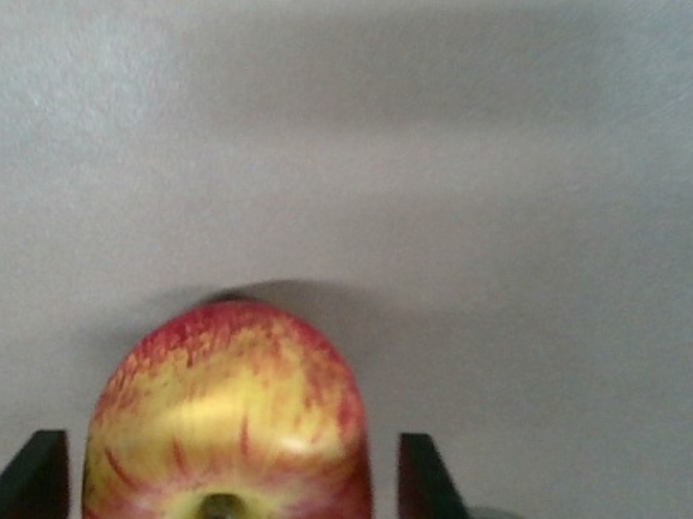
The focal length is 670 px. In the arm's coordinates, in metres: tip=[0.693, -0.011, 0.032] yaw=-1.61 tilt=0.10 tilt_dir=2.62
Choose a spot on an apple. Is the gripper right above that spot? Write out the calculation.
Apple: pixel (227, 468)
Going straight down, the gripper lands at: (231, 477)
Gap right in the picture ≈ 0.003 m
Gap up in the picture ≈ 0.019 m
Picture right, in the arm's axes = (cos(yaw), sin(yaw)) = (cos(-1.61), sin(-1.61)) = (-0.039, -0.999)
Picture up, in the arm's axes = (-sin(yaw), cos(yaw)) = (0.999, -0.039)
Move = gap right × picture right + gap up × picture up = 0.003 × (-0.039, -0.999) + 0.019 × (0.999, -0.039) = (0.019, -0.004) m
Target = tip + move = (0.693, -0.011) + (0.019, -0.004) = (0.712, -0.015) m
Length of the move = √(0.019² + (-0.004)²) = 0.019 m
Lined up (within 0.02 m)? 0.019 < 0.02, so yes
